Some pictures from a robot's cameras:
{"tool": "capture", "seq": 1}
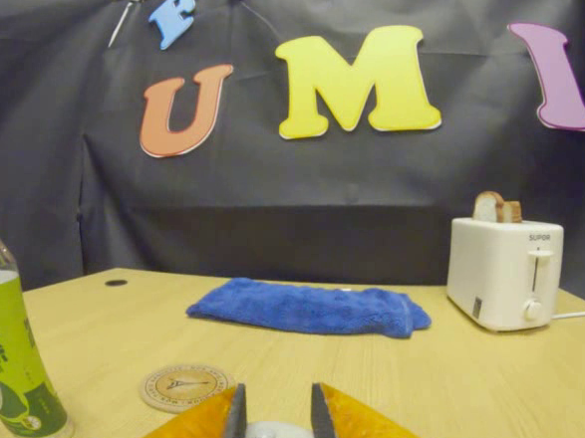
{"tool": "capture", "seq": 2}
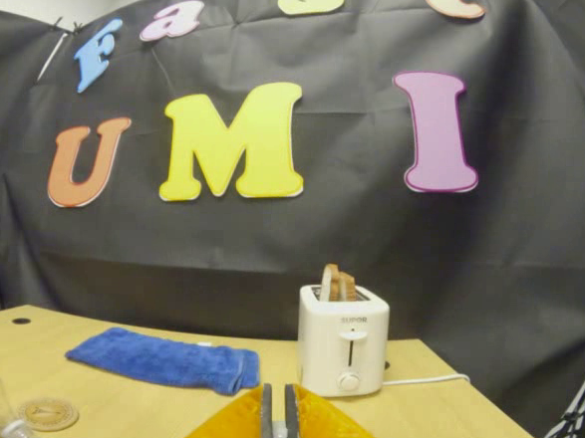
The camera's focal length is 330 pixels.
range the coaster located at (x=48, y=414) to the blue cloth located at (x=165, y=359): 26 cm
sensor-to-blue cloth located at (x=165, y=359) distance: 51 cm
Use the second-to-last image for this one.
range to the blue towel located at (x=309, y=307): 50 cm
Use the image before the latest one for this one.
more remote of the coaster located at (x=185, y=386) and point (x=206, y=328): Point (x=206, y=328)
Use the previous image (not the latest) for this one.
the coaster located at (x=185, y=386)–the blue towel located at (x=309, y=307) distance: 27 cm
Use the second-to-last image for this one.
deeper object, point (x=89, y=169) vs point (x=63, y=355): Point (x=89, y=169)
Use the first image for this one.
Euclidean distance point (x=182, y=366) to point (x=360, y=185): 52 cm
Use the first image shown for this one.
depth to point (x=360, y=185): 67 cm
